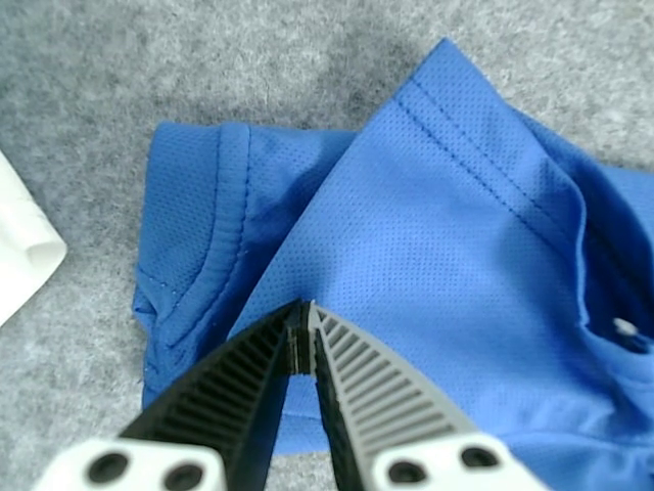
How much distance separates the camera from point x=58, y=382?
145 millimeters.
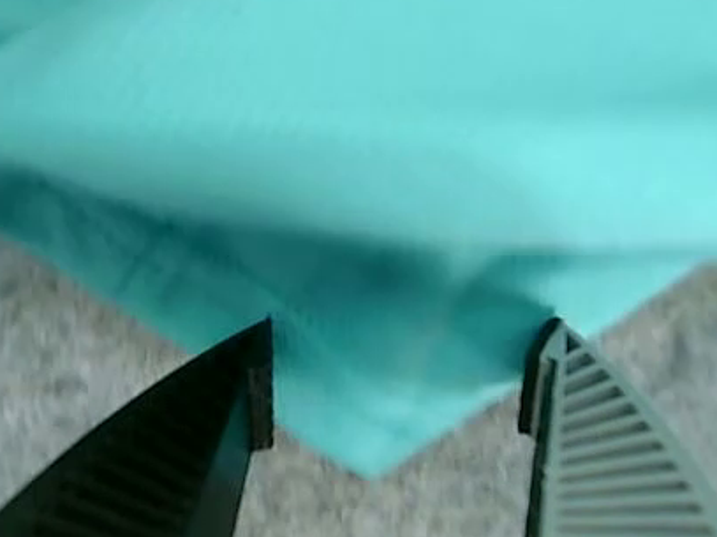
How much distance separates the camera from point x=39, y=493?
90 millimeters.
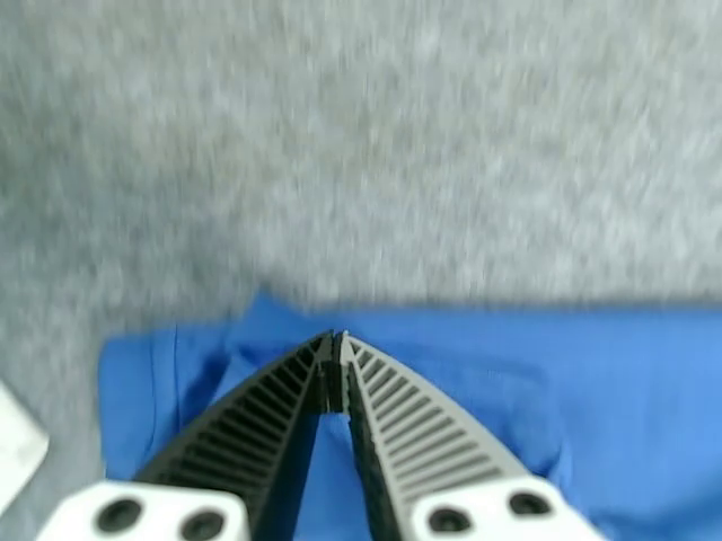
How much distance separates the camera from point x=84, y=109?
162 millimeters.
